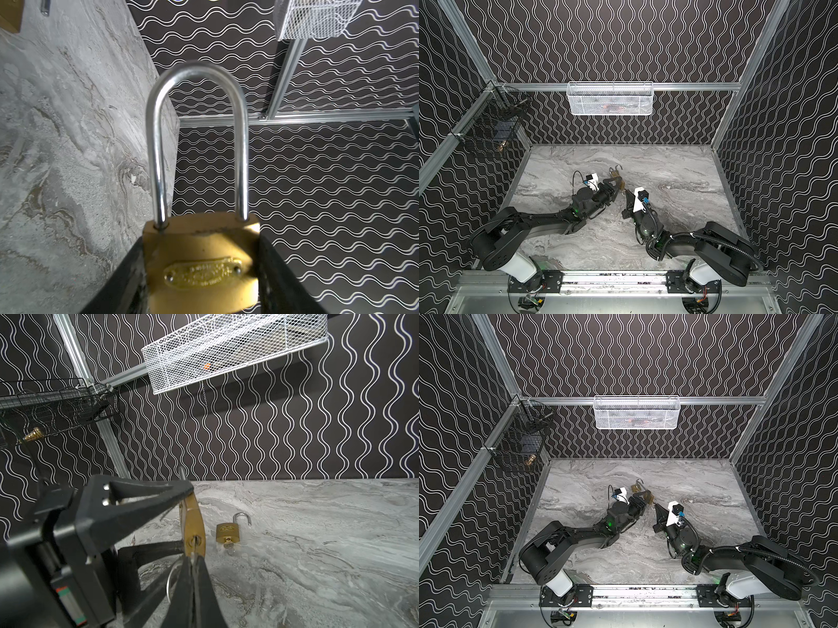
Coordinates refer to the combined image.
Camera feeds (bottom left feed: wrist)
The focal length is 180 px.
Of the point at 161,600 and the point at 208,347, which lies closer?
the point at 161,600

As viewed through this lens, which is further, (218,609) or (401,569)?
(401,569)

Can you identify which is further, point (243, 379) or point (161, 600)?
point (243, 379)

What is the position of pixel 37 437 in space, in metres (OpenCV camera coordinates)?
(-0.445, -0.081, 0.411)

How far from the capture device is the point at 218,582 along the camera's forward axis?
0.30 meters

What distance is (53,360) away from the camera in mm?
562

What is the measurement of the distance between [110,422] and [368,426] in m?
0.87

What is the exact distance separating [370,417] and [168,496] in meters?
0.55

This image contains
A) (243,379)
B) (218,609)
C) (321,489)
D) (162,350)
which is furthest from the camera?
(243,379)

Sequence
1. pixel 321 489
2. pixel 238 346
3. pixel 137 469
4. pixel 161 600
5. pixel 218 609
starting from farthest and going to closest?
1. pixel 137 469
2. pixel 321 489
3. pixel 238 346
4. pixel 161 600
5. pixel 218 609

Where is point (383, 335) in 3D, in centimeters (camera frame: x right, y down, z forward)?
(35.8, -26.2, 39.5)

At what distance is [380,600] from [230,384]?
1.671ft

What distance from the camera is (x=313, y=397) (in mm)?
477

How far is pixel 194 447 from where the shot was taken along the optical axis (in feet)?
2.14

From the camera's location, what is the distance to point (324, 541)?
0.34 metres

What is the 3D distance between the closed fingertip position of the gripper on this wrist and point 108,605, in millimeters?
57

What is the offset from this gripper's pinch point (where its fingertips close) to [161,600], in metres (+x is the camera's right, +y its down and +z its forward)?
(-0.027, 0.044, 0.037)

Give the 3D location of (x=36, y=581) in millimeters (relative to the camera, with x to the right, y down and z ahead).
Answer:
(-86, 52, 81)

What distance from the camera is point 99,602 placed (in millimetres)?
98

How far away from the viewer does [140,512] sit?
105mm

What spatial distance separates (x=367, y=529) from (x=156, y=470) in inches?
26.17

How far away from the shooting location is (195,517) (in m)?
0.15

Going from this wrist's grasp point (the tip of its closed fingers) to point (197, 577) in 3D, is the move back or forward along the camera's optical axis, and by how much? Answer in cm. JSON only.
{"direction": "back", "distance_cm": 1.8}

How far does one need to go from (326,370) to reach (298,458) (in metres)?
0.21

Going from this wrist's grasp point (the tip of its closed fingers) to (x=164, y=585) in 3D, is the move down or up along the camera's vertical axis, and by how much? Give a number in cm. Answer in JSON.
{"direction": "down", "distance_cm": 3.5}

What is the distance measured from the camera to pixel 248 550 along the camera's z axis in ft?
1.15

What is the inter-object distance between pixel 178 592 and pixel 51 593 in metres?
0.07
